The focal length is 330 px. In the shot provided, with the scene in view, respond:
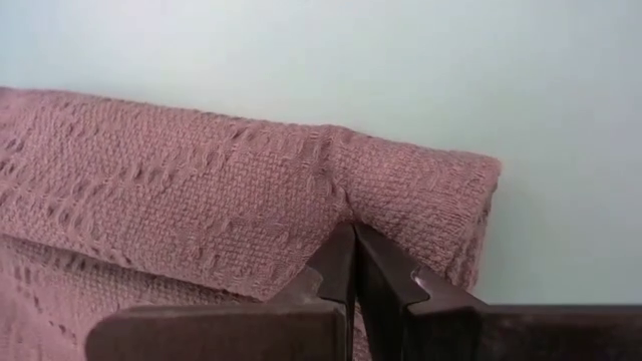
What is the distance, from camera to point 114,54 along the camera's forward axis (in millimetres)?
137

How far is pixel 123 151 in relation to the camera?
0.113 m

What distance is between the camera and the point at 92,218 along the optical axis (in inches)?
4.51

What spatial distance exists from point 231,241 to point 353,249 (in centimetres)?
4.5

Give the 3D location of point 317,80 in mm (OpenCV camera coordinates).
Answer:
(-2, -38, 120)

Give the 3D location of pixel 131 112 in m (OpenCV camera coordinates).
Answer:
(-0.068, -0.025, 0.115)

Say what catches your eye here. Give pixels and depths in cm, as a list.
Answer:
- towel (336, 196): 10.2 cm

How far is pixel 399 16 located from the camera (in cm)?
11.3

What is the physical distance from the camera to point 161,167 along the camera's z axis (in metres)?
0.110

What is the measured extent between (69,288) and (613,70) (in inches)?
8.11

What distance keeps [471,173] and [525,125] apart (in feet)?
0.104

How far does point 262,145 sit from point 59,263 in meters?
0.096

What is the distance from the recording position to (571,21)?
101 millimetres

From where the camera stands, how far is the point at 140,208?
111 millimetres

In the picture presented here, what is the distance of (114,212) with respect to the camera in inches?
4.45
